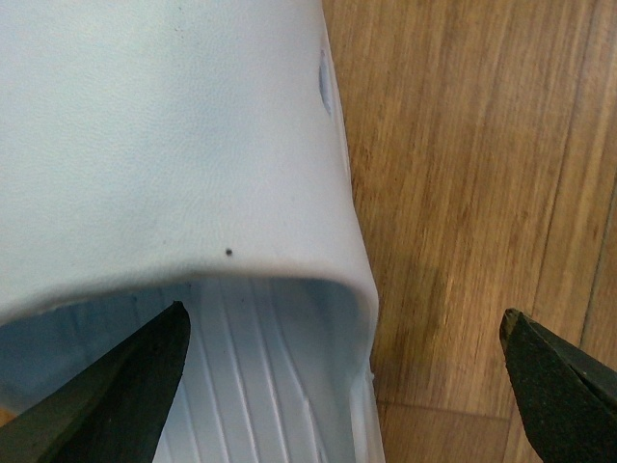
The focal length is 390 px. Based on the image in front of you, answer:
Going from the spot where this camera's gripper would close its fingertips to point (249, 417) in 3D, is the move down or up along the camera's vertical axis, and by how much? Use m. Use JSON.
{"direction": "down", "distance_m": 0.033}

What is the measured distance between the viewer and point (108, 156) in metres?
0.06

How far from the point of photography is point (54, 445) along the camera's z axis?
57mm

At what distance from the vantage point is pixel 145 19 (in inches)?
2.65

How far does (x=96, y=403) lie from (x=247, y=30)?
7.2 cm

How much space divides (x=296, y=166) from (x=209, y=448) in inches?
3.65

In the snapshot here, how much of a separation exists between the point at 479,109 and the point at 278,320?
90mm

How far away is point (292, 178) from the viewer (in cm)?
7.0

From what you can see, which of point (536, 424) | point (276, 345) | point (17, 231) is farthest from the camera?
point (276, 345)

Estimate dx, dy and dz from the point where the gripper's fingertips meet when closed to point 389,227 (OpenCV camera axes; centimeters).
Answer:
(1.7, -2.4, 2.0)

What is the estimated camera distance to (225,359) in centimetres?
11.4

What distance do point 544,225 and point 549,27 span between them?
0.200ft

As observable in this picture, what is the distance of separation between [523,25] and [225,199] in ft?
0.37

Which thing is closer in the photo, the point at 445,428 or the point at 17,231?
the point at 17,231

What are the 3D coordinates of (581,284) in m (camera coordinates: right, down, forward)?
(0.088, 0.015, 0.122)

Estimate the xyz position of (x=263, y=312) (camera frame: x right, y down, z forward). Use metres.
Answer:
(-0.013, 0.022, 0.115)

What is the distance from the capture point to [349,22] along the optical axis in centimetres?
11.9

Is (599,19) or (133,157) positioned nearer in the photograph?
(133,157)

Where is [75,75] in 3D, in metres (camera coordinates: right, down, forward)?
(-0.040, -0.027, 0.065)

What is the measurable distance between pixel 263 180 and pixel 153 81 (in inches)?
0.98

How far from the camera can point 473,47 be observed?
118 mm

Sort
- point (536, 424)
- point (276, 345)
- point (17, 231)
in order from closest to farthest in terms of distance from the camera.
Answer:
point (17, 231) → point (536, 424) → point (276, 345)

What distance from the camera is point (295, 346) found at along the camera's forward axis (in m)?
0.12

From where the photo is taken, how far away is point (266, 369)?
4.52 inches

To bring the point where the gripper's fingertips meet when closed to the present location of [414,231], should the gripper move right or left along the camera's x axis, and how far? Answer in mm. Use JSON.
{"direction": "right", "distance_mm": 25}

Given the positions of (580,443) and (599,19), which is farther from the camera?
(599,19)

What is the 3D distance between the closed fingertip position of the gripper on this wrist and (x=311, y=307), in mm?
16
